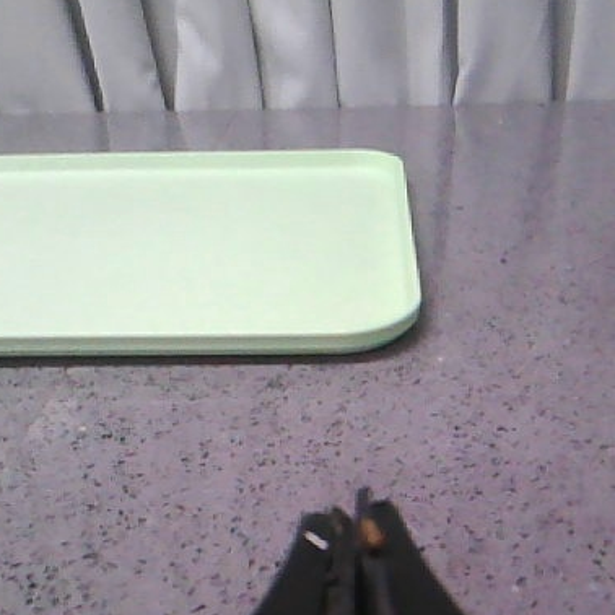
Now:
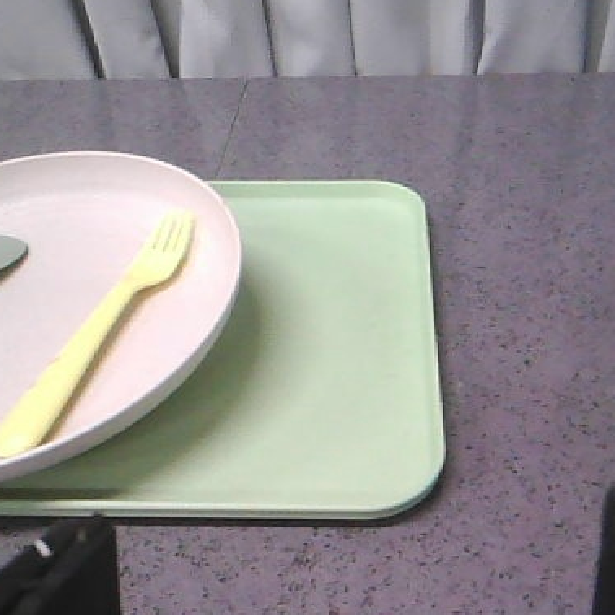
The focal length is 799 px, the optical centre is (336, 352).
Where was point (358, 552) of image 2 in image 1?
[333, 379]
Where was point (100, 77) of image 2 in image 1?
[99, 110]
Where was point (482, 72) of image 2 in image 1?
[458, 102]
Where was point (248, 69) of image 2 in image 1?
[238, 101]
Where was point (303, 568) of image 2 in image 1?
[276, 390]
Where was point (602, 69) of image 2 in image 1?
[570, 97]
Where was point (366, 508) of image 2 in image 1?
[339, 334]
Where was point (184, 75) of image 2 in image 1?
[179, 108]
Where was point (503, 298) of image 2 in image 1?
[480, 224]
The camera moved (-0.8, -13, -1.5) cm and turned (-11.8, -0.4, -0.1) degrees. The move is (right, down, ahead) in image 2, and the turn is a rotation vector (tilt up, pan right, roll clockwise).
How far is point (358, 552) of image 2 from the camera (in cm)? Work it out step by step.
Same point in image 1: (333, 379)
Lens distortion: small
Without the rotation = (333, 379) rotated by (11.8, 0.4, 0.1) degrees = (339, 213)
Parallax in y = 213 - 552 = -339 px
Pixels from centre = 213 - 352 = -139 px
Depth = (focal length * move down - pixels from centre * move ahead) / parallax = (799 * (-13) - (-139) * (-1.5)) / (-339) = (-10387 - 208.5) / (-339) = -10595.5 / (-339) = 31.3 cm
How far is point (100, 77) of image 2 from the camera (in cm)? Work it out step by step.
Same point in image 1: (99, 110)
Lens distortion: small
Without the rotation = (99, 110) rotated by (11.8, 0.4, 0.1) degrees = (85, -84)
Parallax in y = -84 - 77 = -161 px
Pixels from centre = -84 - 352 = -436 px
Depth = (focal length * move down - pixels from centre * move ahead) / parallax = (799 * (-13) - (-436) * (-1.5)) / (-161) = (-10387 - 654) / (-161) = -11041 / (-161) = 68.6 cm
